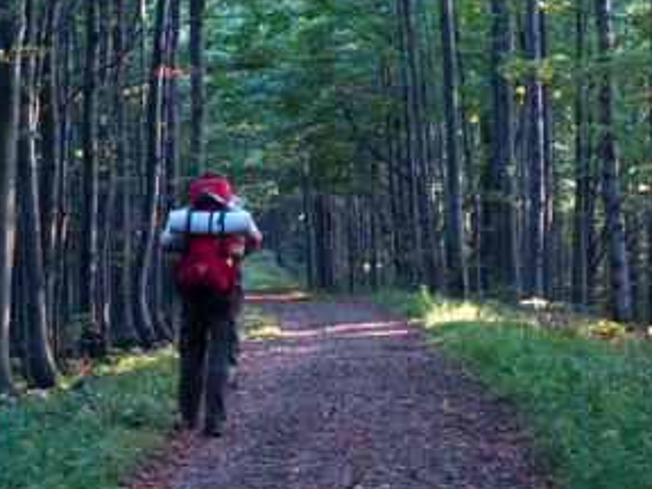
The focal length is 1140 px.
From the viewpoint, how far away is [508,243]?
89.2 ft

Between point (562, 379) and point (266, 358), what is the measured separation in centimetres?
641

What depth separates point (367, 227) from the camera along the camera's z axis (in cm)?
5445

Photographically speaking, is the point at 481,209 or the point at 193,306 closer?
the point at 193,306

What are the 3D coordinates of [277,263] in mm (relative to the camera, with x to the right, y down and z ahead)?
(-3239, 1182, 75725)

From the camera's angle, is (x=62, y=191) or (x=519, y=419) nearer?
(x=519, y=419)

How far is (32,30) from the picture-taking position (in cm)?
1480

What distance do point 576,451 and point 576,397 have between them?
178cm

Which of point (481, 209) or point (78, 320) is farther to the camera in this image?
point (481, 209)

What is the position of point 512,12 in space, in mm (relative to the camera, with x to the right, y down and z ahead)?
(3831, -4776, 23187)

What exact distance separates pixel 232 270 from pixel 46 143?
328 inches

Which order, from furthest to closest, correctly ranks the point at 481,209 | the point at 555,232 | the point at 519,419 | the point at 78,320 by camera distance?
the point at 555,232
the point at 481,209
the point at 78,320
the point at 519,419

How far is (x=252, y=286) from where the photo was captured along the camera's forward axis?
5290 centimetres

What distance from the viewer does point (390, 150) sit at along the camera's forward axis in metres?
35.4

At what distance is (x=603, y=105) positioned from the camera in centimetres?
1956

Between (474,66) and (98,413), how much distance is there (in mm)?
21155

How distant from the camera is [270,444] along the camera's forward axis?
9621 mm

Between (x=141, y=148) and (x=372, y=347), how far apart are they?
32.7 feet

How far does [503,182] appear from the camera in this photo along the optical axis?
24920mm

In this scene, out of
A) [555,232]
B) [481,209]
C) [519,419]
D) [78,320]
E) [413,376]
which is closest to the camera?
[519,419]

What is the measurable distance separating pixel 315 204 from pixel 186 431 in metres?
36.7

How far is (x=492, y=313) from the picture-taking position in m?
19.8

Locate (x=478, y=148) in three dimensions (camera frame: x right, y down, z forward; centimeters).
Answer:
(428, -273, 3203)
